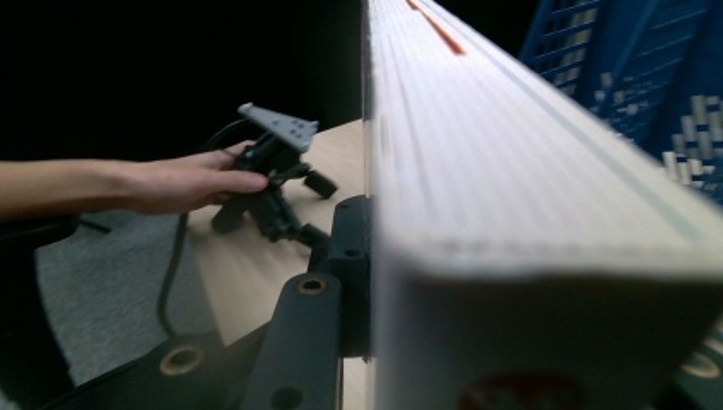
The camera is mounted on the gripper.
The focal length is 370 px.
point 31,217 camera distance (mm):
340
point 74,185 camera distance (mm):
334
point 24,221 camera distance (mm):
340
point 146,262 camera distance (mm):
1418
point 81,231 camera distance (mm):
1591
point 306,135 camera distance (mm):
374
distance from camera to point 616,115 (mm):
312
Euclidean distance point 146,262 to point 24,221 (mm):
1213
